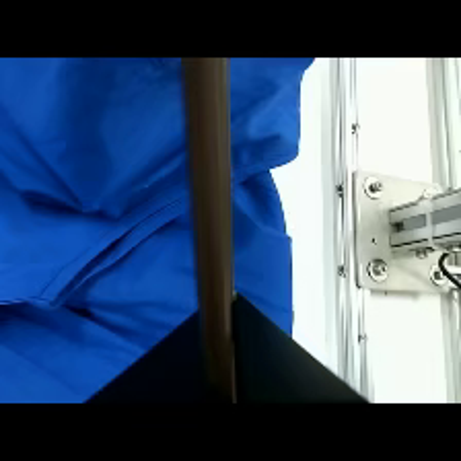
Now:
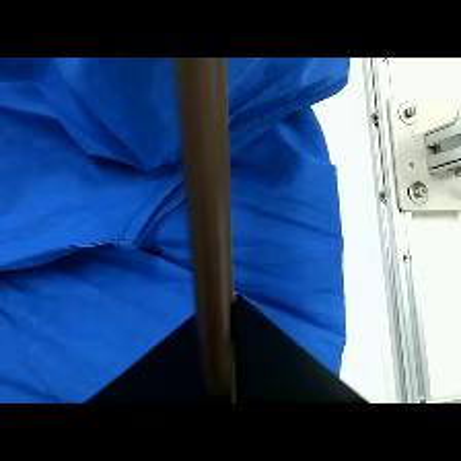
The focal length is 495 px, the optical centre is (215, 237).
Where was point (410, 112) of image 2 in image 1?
[375, 187]
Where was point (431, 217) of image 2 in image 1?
[390, 296]
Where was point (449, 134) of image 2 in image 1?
[413, 213]
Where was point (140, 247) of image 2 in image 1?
[67, 307]
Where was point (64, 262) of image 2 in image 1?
out of view
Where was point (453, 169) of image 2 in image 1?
[415, 249]
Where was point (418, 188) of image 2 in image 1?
[379, 265]
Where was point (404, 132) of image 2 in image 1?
[368, 207]
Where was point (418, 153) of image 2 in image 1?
[381, 229]
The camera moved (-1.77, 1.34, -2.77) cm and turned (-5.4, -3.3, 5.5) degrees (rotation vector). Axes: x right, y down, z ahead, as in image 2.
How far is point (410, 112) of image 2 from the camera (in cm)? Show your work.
Match in image 1: (375, 187)
Lens distortion: small
With the camera's turn undone = (375, 187) rotated by (5.4, 3.3, -5.5) degrees = (402, 121)
Shift in y = 121 - 112 = 9 px, too small to triangulate
Estimated depth ≈ 42.8 cm
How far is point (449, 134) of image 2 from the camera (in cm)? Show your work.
Match in image 1: (413, 213)
Lens distortion: small
With the camera's turn undone = (413, 213) rotated by (5.4, 3.3, -5.5) degrees = (444, 144)
Shift in y = 144 - 134 = 10 px
Pixels from centre = 144 - 237 = -93 px
Depth = (focal length · move down - pixels from centre · move ahead) / shift = (495 · 1.34 - (-93) · (-2.77)) / 10 = (663.3 - 257.61) / 10 = 405.69 / 10 = 40.6 cm
